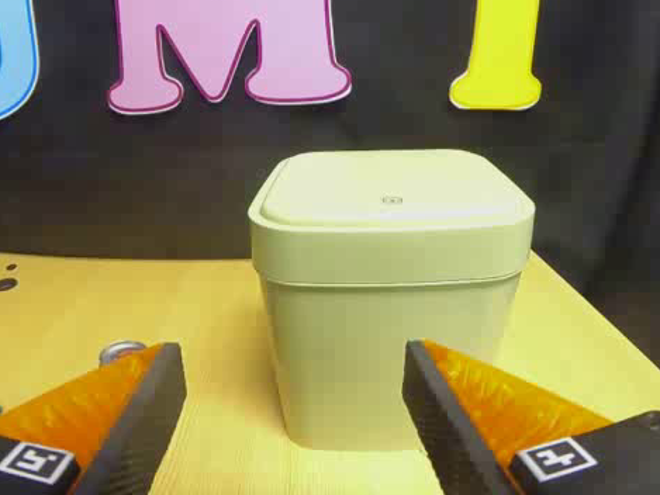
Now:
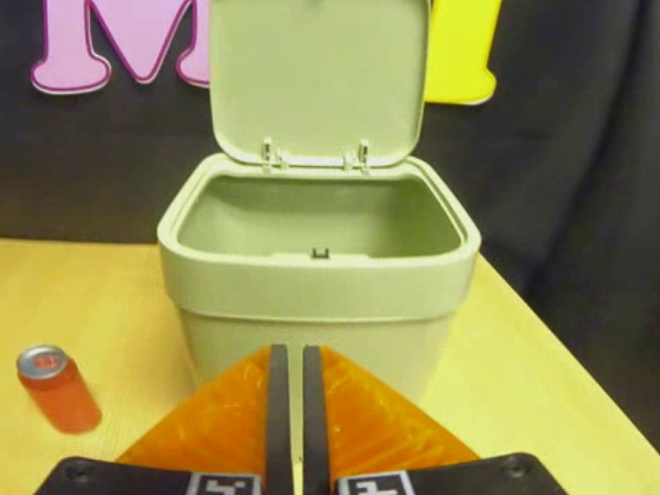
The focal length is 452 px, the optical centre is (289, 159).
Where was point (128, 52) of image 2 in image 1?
[198, 73]
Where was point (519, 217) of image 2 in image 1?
[575, 219]
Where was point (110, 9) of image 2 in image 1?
[180, 33]
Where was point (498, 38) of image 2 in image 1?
[539, 44]
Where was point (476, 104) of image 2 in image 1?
[525, 109]
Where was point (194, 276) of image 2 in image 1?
[284, 247]
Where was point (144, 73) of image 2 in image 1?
[214, 93]
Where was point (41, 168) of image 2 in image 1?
[116, 185]
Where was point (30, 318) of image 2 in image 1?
[105, 327]
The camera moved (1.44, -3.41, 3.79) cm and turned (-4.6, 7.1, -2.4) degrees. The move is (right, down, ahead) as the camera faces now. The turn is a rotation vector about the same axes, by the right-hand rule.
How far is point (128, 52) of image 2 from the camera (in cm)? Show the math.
Same point in image 1: (198, 73)
Lens distortion: too large to triangulate
Depth ≈ 54.3 cm
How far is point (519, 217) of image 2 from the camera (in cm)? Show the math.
Same point in image 1: (575, 219)
Lens distortion: too large to triangulate
Depth ≈ 73.8 cm
